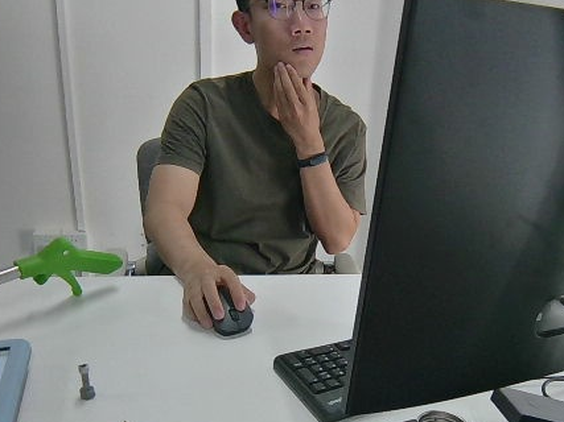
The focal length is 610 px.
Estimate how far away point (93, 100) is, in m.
1.988
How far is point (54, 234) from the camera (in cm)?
213.0
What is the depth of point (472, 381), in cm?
53.7
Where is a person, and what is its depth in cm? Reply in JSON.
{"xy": [260, 136], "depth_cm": 129.2}
